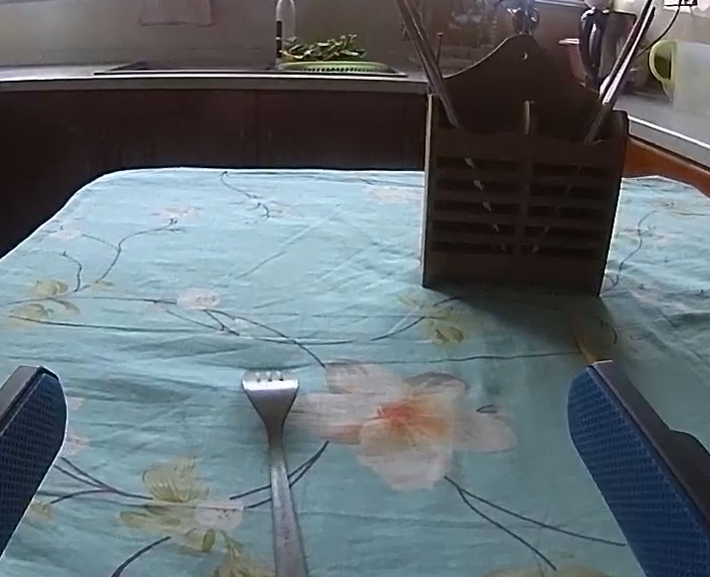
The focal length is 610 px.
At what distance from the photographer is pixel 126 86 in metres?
1.269

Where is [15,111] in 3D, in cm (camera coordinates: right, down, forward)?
(-78.3, -38.5, 125.8)

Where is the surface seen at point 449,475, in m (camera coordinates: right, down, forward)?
(0.031, 0.062, 0.200)

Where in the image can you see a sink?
[259,64]

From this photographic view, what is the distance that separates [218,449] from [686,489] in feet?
0.544

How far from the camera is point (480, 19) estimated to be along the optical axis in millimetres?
1635

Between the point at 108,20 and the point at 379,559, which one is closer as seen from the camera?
the point at 379,559

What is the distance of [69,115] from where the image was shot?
130.6 cm

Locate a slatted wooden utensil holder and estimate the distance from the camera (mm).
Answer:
[522,198], 311 mm

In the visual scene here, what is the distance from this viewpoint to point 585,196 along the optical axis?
1.011 feet

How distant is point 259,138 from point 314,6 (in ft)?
1.943

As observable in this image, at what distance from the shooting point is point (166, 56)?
1794 millimetres

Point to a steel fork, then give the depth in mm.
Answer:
(283,516), 176 mm

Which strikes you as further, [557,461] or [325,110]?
[325,110]

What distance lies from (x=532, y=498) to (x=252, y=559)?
0.088 meters

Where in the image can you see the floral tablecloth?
[209, 288]

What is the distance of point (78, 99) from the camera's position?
129.7 centimetres

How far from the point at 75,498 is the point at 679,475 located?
166mm

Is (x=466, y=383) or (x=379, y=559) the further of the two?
(x=466, y=383)

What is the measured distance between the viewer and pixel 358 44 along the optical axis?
1705 millimetres

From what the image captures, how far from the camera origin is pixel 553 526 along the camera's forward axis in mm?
177
